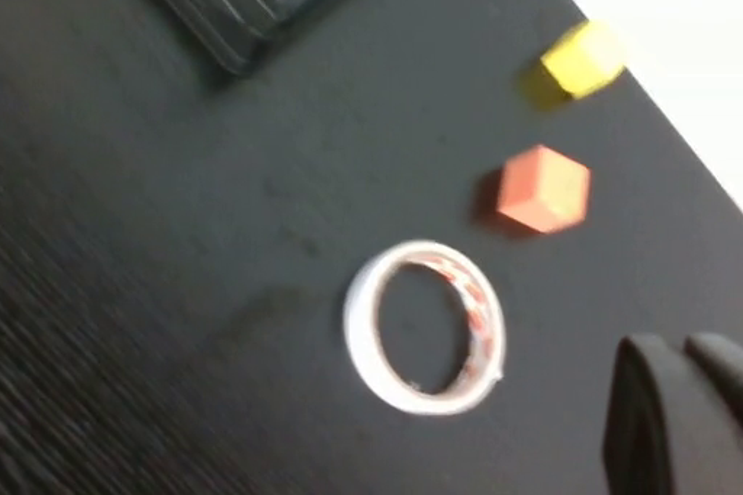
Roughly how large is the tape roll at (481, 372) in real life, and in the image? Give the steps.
Physical size ≈ 9.7 cm
Edge pixels: (425, 241), (425, 414)
Size in pixels = 414 − 241 = 173 px
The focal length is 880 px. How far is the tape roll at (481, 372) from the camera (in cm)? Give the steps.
Distance = focal length × physical size / size in pixels = 880 × 9.7 / 173 = 49.3 cm
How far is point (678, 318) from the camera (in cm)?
62.6
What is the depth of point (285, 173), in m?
0.508
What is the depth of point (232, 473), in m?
0.446
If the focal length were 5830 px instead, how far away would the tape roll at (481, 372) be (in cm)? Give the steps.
Distance = focal length × physical size / size in pixels = 5830 × 9.7 / 173 = 326.9 cm
